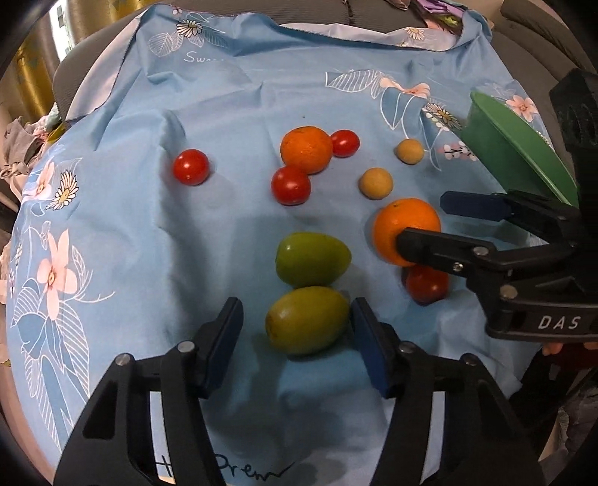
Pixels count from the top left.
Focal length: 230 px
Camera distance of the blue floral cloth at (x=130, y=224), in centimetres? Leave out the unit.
14.5
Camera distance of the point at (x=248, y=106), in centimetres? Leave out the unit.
21.7
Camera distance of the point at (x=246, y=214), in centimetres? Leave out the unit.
16.4
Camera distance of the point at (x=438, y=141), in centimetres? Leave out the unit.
19.0
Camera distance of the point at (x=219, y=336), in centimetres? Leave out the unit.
8.2
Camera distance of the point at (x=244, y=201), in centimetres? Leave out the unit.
17.0
